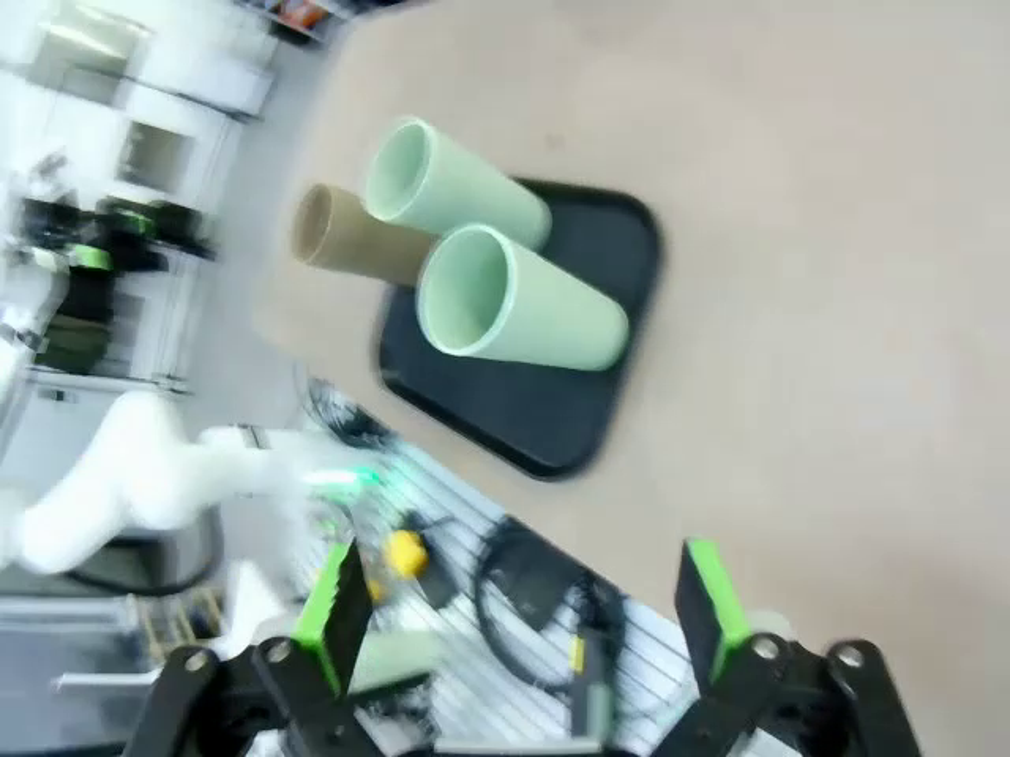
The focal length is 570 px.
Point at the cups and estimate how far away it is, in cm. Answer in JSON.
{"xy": [521, 308], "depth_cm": 35.1}
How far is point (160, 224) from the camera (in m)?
3.202
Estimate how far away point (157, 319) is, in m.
3.551
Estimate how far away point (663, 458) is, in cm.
43.7
